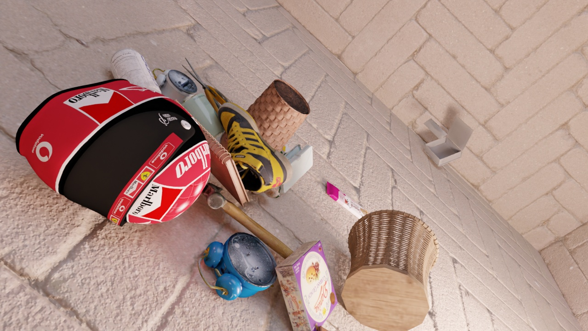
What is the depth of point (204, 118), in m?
0.981
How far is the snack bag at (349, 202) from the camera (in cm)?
134.8
